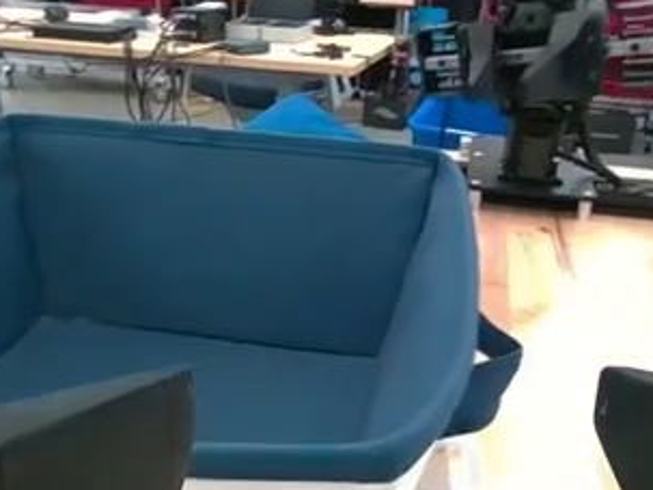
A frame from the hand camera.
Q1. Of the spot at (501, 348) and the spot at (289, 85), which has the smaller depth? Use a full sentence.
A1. Depth-wise, of the spot at (501, 348) and the spot at (289, 85), the nearer is the spot at (501, 348).

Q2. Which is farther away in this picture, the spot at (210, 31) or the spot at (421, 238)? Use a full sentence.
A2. Seen from the camera, of the spot at (210, 31) and the spot at (421, 238) the further one is the spot at (210, 31).

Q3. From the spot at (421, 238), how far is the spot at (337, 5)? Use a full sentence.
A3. distance from the spot at (421, 238) to the spot at (337, 5) is roughly 2.200 meters

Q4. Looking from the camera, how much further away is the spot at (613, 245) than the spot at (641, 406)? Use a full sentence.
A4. The front-to-back separation from the spot at (641, 406) back to the spot at (613, 245) is 0.521 meters.

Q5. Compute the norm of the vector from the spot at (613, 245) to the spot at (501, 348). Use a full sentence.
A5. distance from the spot at (613, 245) to the spot at (501, 348) is roughly 0.386 meters

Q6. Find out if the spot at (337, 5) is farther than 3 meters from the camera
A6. nope

